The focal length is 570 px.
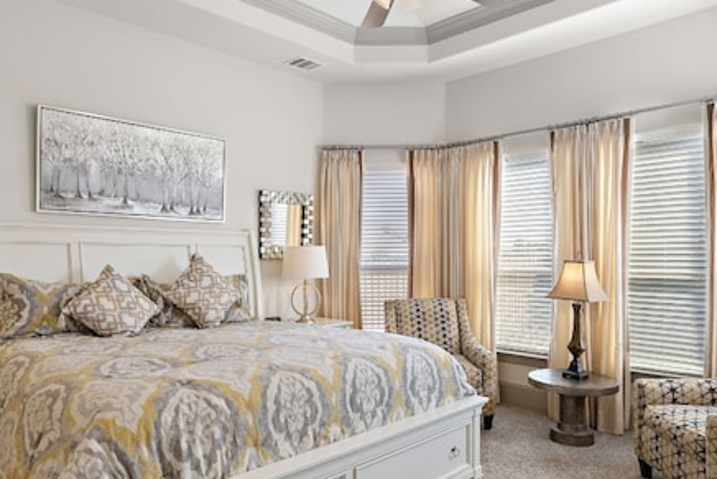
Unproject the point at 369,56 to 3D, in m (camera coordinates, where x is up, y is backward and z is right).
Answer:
(1.65, -5.20, 0.09)

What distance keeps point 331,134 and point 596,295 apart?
2.95 metres

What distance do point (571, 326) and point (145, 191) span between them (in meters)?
3.57

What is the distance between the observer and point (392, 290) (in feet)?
18.6

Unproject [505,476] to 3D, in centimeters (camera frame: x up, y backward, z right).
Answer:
(-146, -344, 90)

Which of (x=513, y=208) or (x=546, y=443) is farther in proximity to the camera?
(x=513, y=208)

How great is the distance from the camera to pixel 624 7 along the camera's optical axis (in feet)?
13.5

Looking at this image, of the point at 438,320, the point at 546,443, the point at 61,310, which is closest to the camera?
the point at 61,310

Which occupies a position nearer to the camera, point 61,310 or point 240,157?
point 61,310

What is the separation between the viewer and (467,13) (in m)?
4.82

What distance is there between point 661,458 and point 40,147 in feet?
14.1

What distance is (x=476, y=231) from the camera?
5.32m

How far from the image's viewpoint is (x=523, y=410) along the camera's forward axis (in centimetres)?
494

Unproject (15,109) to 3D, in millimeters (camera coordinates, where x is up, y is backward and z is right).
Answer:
(854, -3756, -2266)

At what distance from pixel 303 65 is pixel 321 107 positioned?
61cm

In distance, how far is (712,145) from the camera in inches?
158

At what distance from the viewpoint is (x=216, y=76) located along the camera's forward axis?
488cm

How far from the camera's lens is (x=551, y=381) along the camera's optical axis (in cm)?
408

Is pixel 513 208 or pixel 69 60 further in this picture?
pixel 513 208

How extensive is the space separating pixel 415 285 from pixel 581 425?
6.70 ft

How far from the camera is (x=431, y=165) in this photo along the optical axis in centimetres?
559

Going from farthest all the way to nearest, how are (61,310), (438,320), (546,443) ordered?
(438,320), (546,443), (61,310)

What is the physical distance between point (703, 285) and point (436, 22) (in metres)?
3.03
